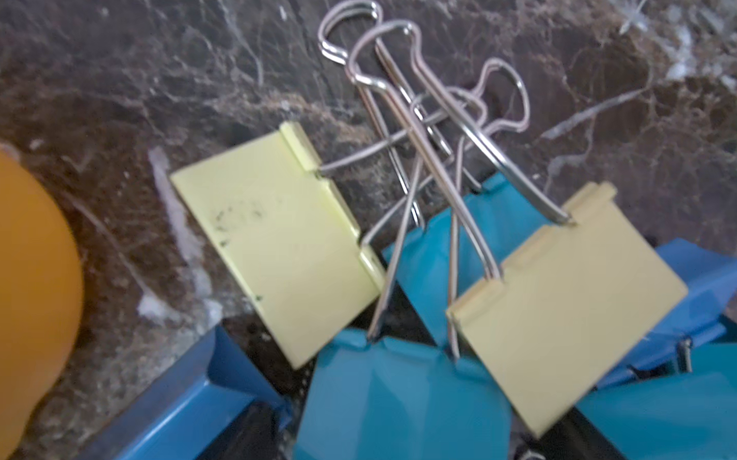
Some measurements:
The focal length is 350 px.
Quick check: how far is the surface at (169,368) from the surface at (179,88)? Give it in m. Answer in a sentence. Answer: Between the surface at (169,368) and the surface at (179,88), the distance is 0.073 metres.
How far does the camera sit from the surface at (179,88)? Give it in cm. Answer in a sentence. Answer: Measured from the camera, the surface at (179,88) is 10.4 centimetres away.
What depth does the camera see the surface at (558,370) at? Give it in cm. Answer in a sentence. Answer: In this image, the depth of the surface at (558,370) is roughly 7.7 centimetres.
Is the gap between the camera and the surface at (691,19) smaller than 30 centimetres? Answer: Yes.
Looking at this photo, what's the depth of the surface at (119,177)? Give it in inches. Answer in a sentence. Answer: From the lens, the surface at (119,177) is about 4.1 inches away.
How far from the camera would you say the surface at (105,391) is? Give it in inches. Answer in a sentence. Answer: The z-distance from the camera to the surface at (105,391) is 4.2 inches.
